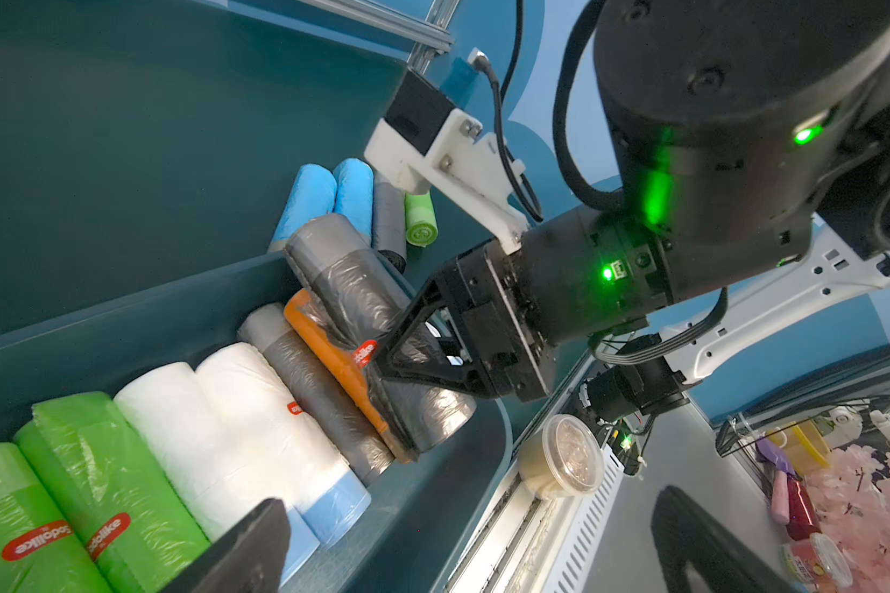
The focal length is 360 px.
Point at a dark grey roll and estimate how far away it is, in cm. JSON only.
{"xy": [265, 329], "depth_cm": 27.5}
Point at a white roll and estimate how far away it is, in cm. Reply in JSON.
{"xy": [251, 399], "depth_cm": 24.2}
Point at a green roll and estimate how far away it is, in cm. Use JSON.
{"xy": [100, 473], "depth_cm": 18.4}
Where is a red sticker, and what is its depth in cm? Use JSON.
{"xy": [114, 527], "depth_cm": 17.8}
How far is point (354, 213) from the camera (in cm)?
39.7
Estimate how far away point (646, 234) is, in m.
0.141
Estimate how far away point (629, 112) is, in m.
0.087
